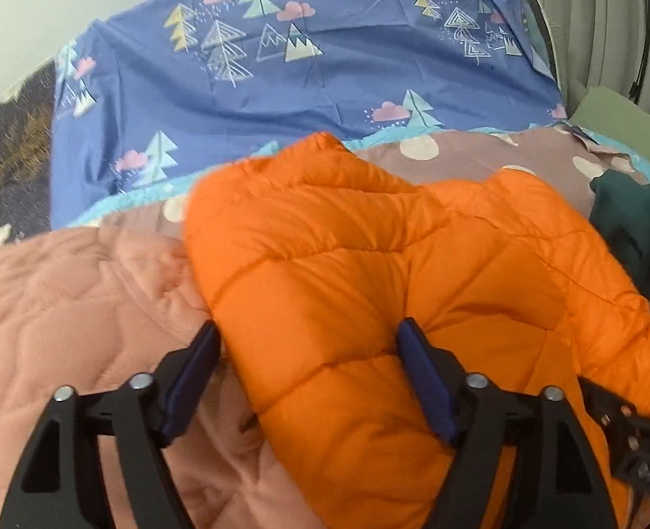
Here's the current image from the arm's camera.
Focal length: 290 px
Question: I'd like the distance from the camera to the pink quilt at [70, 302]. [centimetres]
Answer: 10.1 centimetres.

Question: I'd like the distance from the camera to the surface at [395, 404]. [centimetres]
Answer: 9.0 centimetres.

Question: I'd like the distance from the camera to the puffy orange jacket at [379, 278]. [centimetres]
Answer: 12.8 centimetres.

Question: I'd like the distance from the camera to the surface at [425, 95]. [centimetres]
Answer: 56.6 centimetres.

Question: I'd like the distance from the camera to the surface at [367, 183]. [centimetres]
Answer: 16.5 centimetres.

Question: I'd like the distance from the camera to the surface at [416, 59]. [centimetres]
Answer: 53.6 centimetres.

